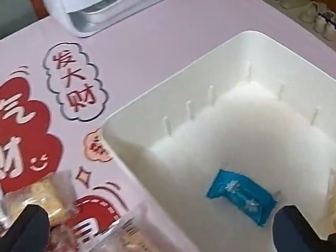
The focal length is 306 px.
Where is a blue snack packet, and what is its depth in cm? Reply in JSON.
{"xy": [241, 197], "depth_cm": 30.9}
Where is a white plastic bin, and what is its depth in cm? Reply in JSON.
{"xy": [110, 132], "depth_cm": 32.0}
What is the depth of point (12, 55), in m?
0.572
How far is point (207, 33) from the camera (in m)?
0.519
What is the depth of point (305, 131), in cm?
36.9
